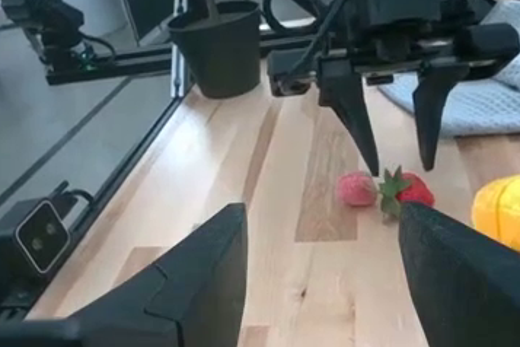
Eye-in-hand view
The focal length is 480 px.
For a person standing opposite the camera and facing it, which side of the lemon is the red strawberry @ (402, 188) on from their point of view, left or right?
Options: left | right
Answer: right
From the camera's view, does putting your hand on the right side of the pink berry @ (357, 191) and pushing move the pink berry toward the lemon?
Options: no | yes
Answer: no
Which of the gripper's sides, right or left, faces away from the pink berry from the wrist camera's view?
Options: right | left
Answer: left
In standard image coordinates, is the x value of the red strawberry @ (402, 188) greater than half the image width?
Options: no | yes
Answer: yes
